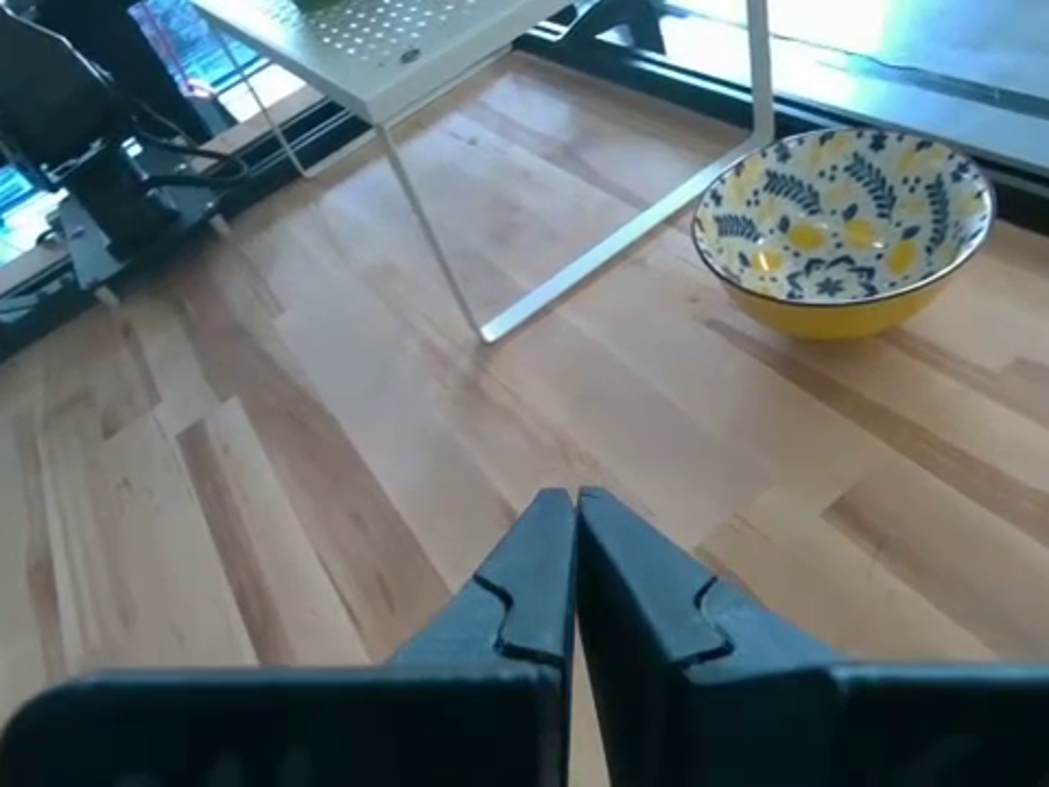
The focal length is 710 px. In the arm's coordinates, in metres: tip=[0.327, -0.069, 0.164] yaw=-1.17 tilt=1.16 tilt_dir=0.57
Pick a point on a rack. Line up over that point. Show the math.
Rack: at (422, 44)
Going straight down, the gripper lands: below the picture
Error right in the picture ≈ -0.055 m
Error up in the picture ≈ 0.262 m
Picture right, in the arm's axes = (cos(yaw), sin(yaw)) = (cos(-1.17), sin(-1.17)) = (0.390, -0.921)
Picture up, in the arm's axes = (-sin(yaw), cos(yaw)) = (0.921, 0.390)
Move = error right × picture right + error up × picture up = -0.055 × (0.390, -0.921) + 0.262 × (0.921, 0.390) = (0.220, 0.153) m
Target = tip + move = (0.327, -0.069) + (0.220, 0.153) = (0.547, 0.084) m
Distance to move = √(0.220² + 0.153²) = 0.268 m
Lined up to begin with (within 0.02 m)? 0.268 ≥ 0.02, so no
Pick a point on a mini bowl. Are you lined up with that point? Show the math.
Mini bowl: at (849, 219)
Going straight down, the gripper lands: below the picture
Error right in the picture ≈ 0.111 m
Error up in the picture ≈ 0.244 m
Picture right, in the arm's axes = (cos(yaw), sin(yaw)) = (cos(-1.17), sin(-1.17)) = (0.390, -0.921)
Picture up, in the arm's axes = (-sin(yaw), cos(yaw)) = (0.921, 0.390)
Move = error right × picture right + error up × picture up = 0.111 × (0.390, -0.921) + 0.244 × (0.921, 0.390) = (0.268, -0.007) m
Target = tip + move = (0.327, -0.069) + (0.268, -0.007) = (0.595, -0.076) m
Distance to move = √(0.268² + (-0.007)²) = 0.268 m
Lined up (within 0.02 m)? 0.268 ≥ 0.02, so no
